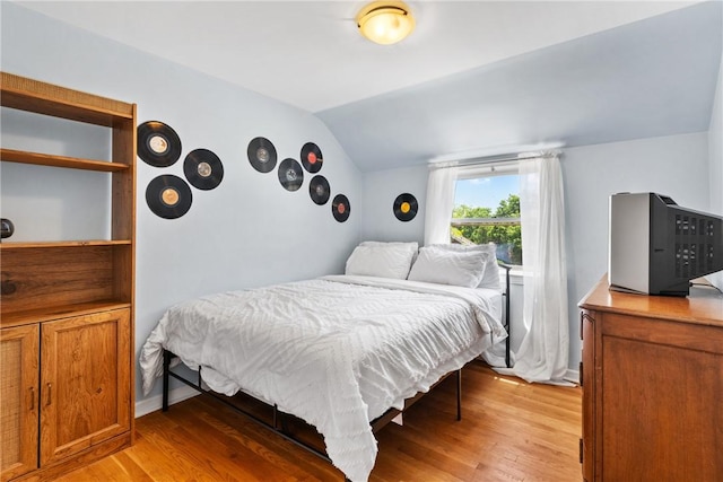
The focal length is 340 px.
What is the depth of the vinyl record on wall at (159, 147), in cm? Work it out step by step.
Edge pixels: (159, 121), (159, 168)
Actual span ≈ 32.3 cm
Apparent span = 168 - 121 = 47 px
Depth = focal length × actual span / apparent span = 340 × 32.3 / 47 = 233.7 cm
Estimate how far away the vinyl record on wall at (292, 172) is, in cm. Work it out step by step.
Edge pixels: (290, 157), (290, 191)
Actual span ≈ 32.3 cm
Apparent span = 191 - 157 = 34 px
Depth = focal length × actual span / apparent span = 340 × 32.3 / 34 = 323.0 cm
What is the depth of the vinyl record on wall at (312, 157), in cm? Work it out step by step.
Edge pixels: (312, 142), (312, 173)
Actual span ≈ 32.1 cm
Apparent span = 173 - 142 = 31 px
Depth = focal length × actual span / apparent span = 340 × 32.1 / 31 = 352.1 cm
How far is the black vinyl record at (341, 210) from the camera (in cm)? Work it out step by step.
Edge pixels: (341, 193), (341, 223)
Actual span ≈ 32.8 cm
Apparent span = 223 - 193 = 30 px
Depth = focal length × actual span / apparent span = 340 × 32.8 / 30 = 371.7 cm
